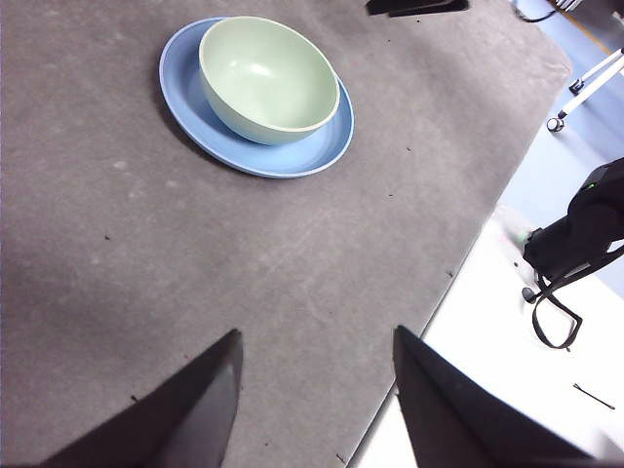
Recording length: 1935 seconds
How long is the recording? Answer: The recording is 1935 seconds long.
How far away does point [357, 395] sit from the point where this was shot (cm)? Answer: 37.0 cm
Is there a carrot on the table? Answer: No, there isn't one.
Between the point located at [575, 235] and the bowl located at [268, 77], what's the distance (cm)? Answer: 37.9 cm
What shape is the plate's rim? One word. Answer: Round
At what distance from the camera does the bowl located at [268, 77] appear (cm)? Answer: 49.0 cm
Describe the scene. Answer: A pale green bowl sits on a blue plate on a speckled grey-brown tabletop. Two dark gripper fingers show at the bottom edge. Beyond the table's edge is a pale floor with a black object and a cable or strap on it.
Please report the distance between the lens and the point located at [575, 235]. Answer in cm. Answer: 48.8 cm
